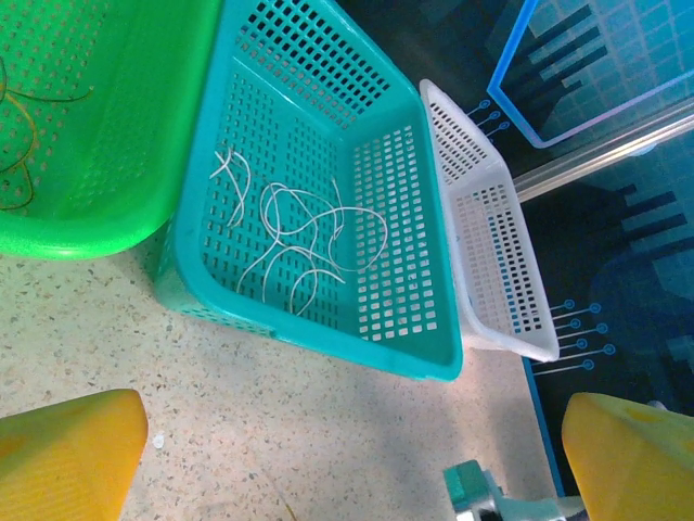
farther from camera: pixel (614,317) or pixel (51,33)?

pixel (614,317)

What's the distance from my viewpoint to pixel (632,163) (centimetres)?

75.3

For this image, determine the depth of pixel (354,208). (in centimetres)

47.7

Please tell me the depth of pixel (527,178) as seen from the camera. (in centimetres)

84.7

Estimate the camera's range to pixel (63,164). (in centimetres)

26.7

